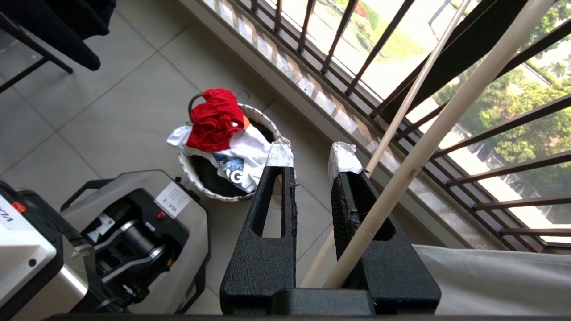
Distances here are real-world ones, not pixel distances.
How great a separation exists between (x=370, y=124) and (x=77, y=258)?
975 mm

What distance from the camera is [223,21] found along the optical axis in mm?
1208

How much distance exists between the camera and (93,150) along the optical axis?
1.338 metres

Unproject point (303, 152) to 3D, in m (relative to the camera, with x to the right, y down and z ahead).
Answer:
(0.078, -0.044, 1.395)

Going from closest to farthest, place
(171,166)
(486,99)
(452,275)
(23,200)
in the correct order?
(23,200), (452,275), (486,99), (171,166)

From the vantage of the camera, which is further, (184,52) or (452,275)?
(184,52)

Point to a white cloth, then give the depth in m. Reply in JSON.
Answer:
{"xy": [254, 147], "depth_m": 1.032}

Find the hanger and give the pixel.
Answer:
(409, 96)

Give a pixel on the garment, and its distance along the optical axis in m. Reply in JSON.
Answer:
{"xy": [214, 117], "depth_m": 0.973}

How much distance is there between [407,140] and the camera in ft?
3.529

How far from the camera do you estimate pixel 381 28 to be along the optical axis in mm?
832

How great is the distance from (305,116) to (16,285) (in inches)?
43.82

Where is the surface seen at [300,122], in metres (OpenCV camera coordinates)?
(0.066, -0.190, 1.419)

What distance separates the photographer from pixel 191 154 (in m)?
1.055

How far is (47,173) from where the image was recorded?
1304 millimetres

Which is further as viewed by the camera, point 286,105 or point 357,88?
point 286,105

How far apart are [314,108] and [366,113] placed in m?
0.216

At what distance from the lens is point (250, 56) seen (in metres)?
1.296

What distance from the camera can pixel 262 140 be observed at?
3.386ft

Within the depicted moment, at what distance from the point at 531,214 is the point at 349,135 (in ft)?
2.159
